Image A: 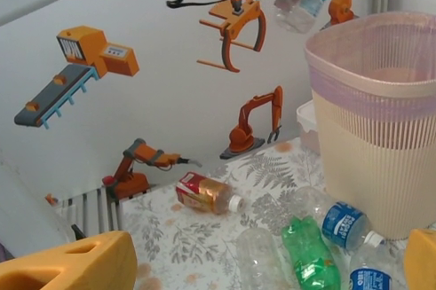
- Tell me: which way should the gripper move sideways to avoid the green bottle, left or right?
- Left.
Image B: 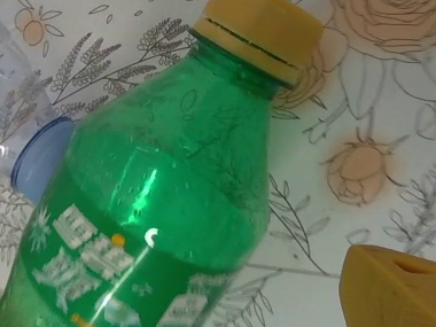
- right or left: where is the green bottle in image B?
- Left.
